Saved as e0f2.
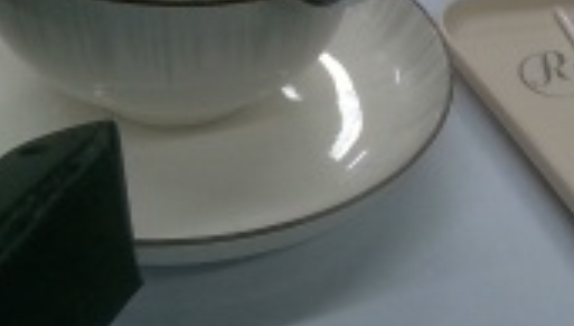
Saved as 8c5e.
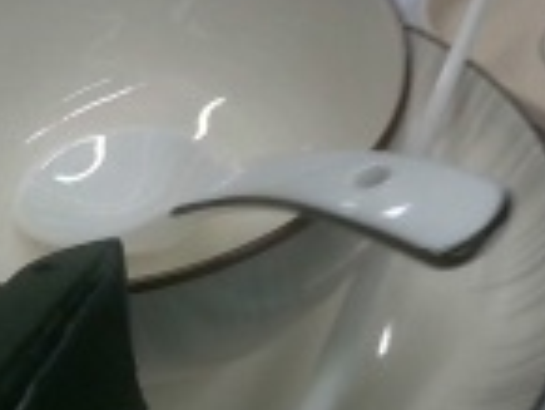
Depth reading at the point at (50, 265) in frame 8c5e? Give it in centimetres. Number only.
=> 9.2
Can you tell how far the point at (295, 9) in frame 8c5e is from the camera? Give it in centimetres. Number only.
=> 19.2
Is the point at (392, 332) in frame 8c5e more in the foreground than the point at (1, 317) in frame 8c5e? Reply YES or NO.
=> NO
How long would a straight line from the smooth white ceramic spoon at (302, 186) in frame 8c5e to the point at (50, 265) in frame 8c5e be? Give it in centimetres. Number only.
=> 4.9
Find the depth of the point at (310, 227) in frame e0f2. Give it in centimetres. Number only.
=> 19.4
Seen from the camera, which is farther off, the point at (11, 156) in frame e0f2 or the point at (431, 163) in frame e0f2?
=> point at (431, 163) in frame e0f2
